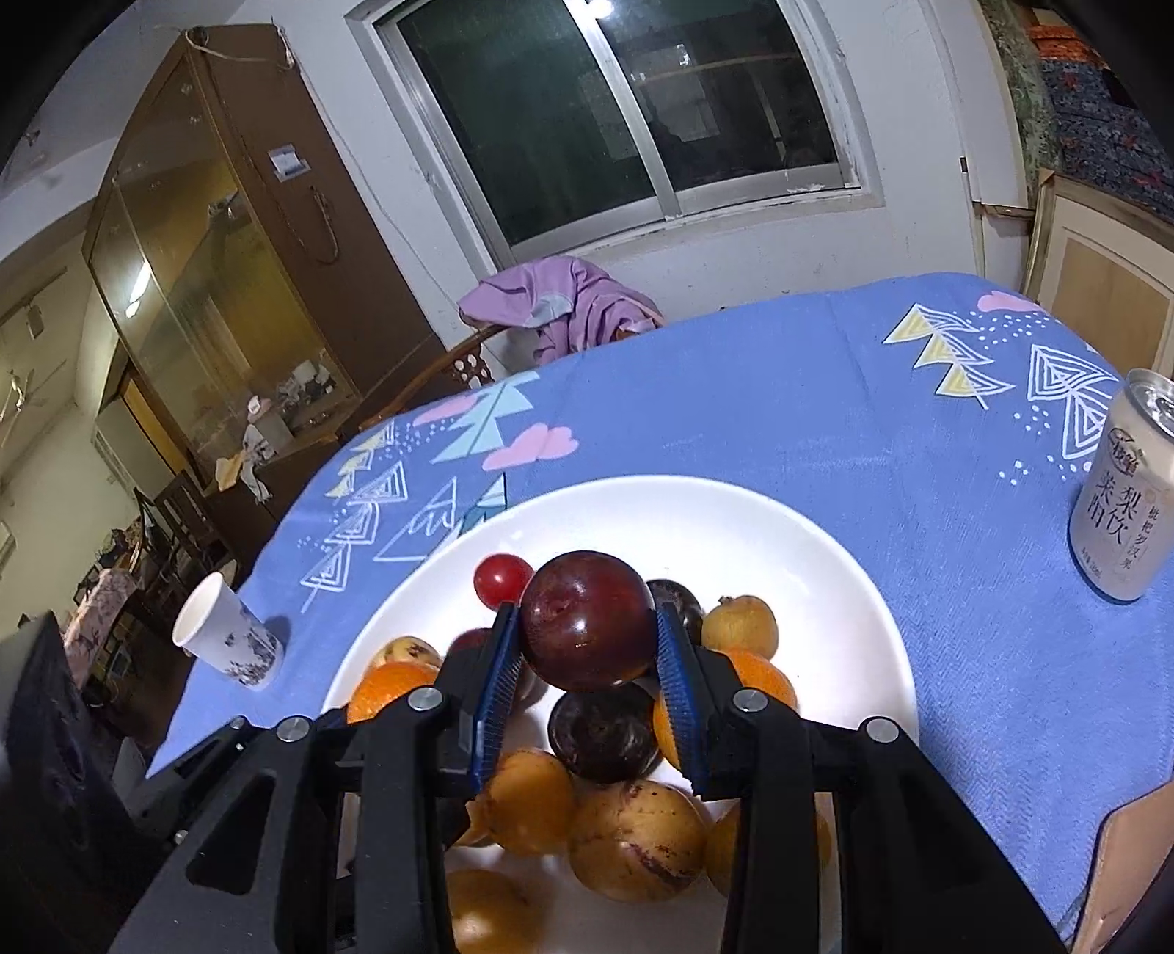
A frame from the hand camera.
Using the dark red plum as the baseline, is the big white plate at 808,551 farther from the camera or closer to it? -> farther
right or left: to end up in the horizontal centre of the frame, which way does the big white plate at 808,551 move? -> left
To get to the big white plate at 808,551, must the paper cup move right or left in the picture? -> right
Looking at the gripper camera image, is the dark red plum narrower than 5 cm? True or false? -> true
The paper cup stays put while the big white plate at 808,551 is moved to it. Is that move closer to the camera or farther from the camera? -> farther
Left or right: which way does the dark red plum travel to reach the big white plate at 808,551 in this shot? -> right
